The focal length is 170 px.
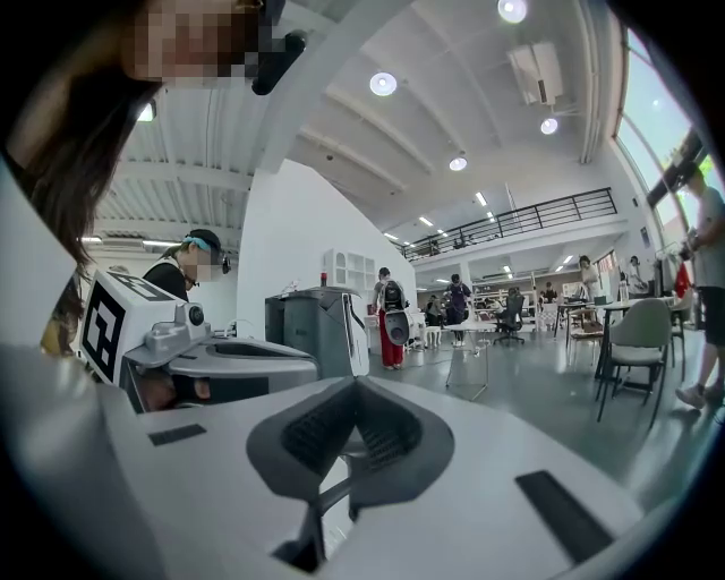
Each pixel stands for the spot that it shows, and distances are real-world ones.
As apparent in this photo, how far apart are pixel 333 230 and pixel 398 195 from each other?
541.3 cm

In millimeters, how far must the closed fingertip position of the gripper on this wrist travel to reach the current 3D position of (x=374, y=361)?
2771

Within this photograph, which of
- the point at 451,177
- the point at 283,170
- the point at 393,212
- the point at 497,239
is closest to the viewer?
the point at 283,170

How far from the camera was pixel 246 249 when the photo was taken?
1.345 metres

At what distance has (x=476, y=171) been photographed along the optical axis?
15.050 ft

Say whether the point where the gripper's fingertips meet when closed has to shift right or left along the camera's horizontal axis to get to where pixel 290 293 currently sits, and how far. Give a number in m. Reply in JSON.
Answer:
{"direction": "left", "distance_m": 0.531}

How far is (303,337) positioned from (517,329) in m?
3.671

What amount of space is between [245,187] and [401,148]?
5191 mm

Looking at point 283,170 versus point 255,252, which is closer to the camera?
point 255,252

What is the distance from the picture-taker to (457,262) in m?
5.166

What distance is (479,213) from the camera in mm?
6593

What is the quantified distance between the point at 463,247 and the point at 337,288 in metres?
5.462

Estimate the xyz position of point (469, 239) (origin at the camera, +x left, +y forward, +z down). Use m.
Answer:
(-3.776, 5.196, -1.835)

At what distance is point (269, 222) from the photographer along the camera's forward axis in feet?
4.830

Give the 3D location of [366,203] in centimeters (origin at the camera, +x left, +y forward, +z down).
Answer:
(-26.1, 732.1, -410.8)

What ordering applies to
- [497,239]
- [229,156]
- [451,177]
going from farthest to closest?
[451,177] > [497,239] > [229,156]

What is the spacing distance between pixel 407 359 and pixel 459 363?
0.834 m

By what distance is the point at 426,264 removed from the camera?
6021 mm

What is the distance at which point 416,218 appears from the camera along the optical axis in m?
6.687

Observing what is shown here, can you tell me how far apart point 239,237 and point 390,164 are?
5382 millimetres

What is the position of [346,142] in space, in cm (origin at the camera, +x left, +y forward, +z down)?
(44.9, 420.5, -459.7)

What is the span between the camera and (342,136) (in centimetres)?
398.8

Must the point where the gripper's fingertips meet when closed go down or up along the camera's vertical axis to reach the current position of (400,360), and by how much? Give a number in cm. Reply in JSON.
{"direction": "down", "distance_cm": 91.3}

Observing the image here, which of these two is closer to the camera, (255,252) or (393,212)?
(255,252)

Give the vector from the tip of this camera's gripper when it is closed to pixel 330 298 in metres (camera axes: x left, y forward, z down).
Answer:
(0.228, 1.189, -0.005)

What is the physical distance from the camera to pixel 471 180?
15.766 feet

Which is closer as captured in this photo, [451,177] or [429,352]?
[429,352]
